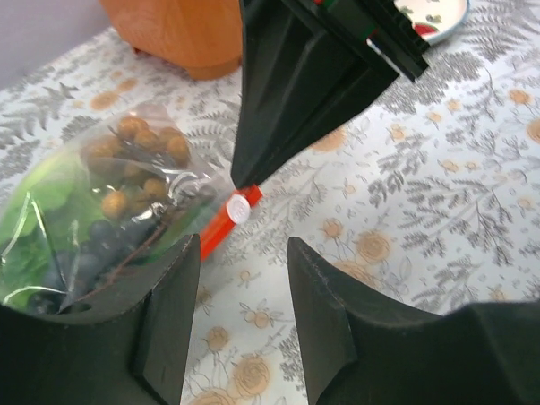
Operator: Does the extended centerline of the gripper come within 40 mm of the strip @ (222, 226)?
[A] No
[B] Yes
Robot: B
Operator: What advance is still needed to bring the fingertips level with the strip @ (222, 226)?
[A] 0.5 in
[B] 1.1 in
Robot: B
